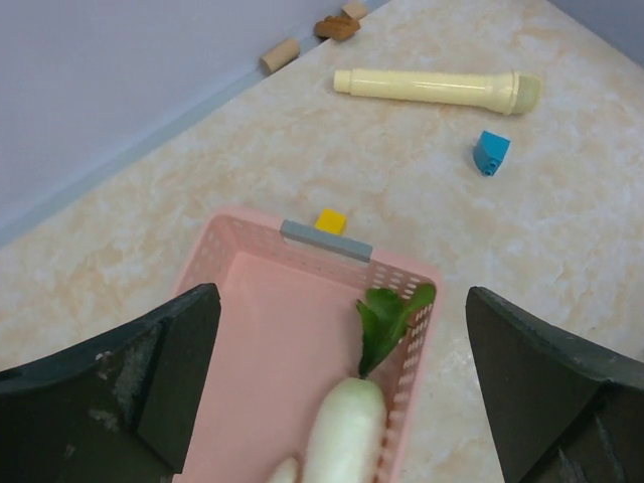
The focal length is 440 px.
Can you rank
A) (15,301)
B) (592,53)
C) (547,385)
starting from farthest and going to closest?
(592,53) → (15,301) → (547,385)

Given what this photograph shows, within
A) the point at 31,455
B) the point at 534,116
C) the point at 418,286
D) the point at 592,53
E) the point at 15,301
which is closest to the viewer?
the point at 31,455

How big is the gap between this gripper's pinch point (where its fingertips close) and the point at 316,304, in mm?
283

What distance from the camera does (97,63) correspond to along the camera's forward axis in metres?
0.416

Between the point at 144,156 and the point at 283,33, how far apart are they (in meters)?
0.229

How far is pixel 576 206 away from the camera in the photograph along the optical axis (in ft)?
1.511

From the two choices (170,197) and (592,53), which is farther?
(592,53)

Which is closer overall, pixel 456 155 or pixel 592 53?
pixel 456 155

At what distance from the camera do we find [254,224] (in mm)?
385

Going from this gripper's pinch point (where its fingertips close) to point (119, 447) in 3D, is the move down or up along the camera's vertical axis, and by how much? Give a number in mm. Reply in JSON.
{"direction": "down", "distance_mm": 21}

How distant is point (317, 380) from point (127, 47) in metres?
0.366

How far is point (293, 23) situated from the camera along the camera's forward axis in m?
0.545

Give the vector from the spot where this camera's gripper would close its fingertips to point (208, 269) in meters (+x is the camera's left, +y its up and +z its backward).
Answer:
(0.108, -0.006, -0.248)

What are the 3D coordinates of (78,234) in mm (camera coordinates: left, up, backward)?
(258, 7, -470)

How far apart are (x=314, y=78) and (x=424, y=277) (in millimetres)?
309

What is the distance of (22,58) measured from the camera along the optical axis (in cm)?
37.0

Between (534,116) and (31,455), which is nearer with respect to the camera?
(31,455)

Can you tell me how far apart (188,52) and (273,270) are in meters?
0.254

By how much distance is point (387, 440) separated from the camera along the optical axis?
1.136ft

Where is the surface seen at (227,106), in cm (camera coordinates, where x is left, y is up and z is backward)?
(11.2, 16.2, -52.6)

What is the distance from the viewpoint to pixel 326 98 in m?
0.525

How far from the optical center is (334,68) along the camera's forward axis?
0.542m

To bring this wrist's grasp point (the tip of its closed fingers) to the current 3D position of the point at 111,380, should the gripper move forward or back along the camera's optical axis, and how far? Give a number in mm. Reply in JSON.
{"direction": "back", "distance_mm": 66}

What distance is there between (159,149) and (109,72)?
0.323ft

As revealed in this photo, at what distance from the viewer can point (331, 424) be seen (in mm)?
346

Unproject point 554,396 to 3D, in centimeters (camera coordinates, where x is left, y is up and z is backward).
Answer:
(-4.6, -3.1, -8.4)

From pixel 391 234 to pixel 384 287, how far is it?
0.072 meters
